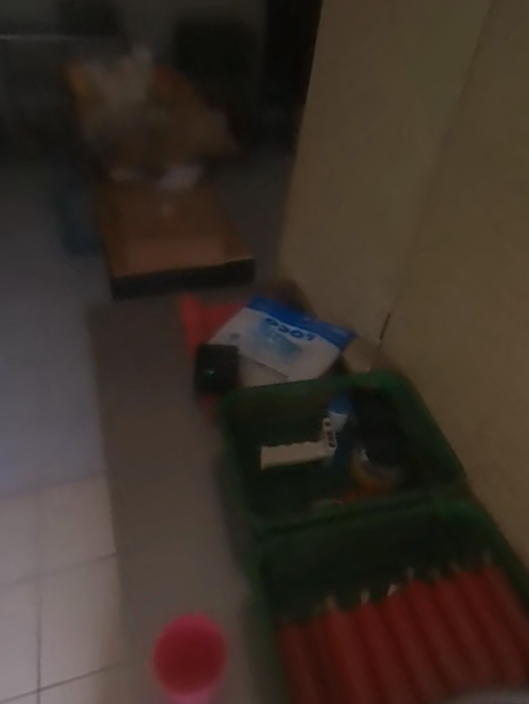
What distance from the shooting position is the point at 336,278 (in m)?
1.23

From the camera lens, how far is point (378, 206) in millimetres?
1145

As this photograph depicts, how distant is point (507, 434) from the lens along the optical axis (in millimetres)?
722

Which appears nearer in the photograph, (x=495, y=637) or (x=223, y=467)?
(x=495, y=637)

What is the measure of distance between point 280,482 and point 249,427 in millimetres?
112

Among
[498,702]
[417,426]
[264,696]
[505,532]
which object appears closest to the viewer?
[498,702]

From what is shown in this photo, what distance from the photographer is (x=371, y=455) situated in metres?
0.89

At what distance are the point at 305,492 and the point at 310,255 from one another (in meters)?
0.59

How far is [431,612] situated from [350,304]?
0.69 metres

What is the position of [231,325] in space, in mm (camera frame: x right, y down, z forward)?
(-71, -59, 1147)

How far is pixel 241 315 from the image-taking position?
115.7 cm

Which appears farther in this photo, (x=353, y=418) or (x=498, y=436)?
(x=353, y=418)

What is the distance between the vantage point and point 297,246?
1.29 m

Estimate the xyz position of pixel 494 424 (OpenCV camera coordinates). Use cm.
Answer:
(33.1, 10.4, 74.6)

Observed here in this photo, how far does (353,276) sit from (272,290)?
0.23 meters

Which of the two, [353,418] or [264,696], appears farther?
[264,696]

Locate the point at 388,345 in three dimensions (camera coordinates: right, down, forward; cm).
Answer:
(24.6, -1.3, 103.1)

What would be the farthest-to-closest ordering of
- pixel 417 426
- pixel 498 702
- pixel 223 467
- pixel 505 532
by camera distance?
pixel 223 467, pixel 417 426, pixel 505 532, pixel 498 702

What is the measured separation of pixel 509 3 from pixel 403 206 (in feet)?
1.36

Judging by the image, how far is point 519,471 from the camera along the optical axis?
704 mm

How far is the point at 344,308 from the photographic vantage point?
122.0 centimetres

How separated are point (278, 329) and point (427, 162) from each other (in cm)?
45.4

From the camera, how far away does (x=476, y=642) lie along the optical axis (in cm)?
64.9
